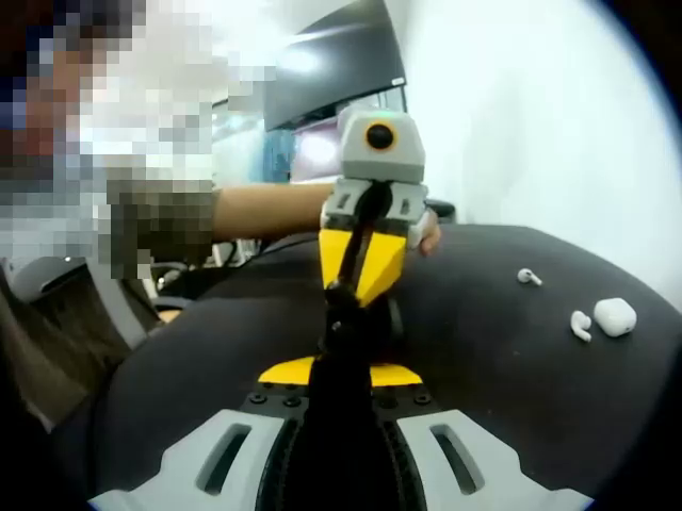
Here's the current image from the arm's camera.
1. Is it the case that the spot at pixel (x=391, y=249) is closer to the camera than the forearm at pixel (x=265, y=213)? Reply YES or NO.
YES
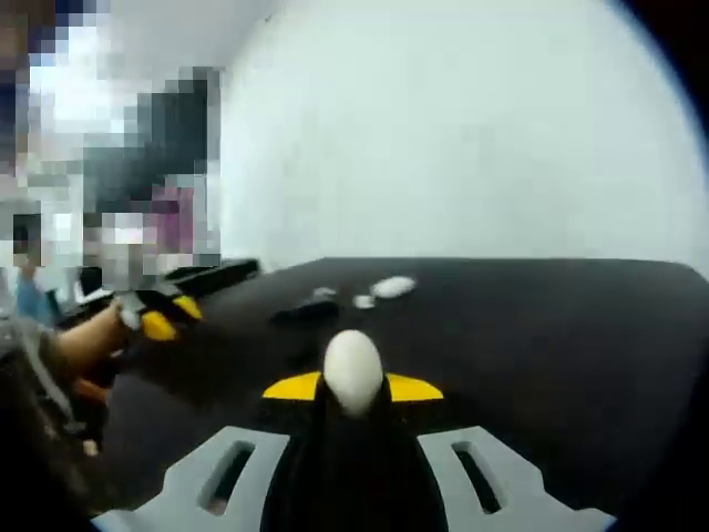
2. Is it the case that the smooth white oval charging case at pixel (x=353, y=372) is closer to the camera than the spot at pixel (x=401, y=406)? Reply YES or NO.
NO
